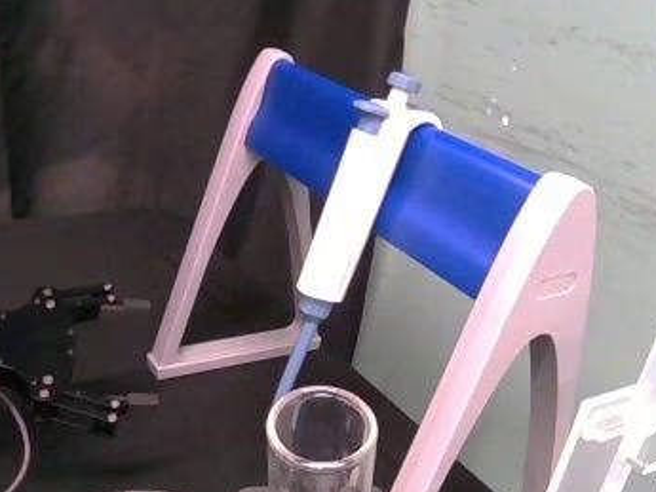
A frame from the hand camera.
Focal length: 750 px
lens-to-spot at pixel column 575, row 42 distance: 0.797m
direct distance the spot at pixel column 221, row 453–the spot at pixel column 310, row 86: 0.278m
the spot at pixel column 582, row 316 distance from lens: 0.406m
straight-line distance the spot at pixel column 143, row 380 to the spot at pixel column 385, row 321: 0.557m
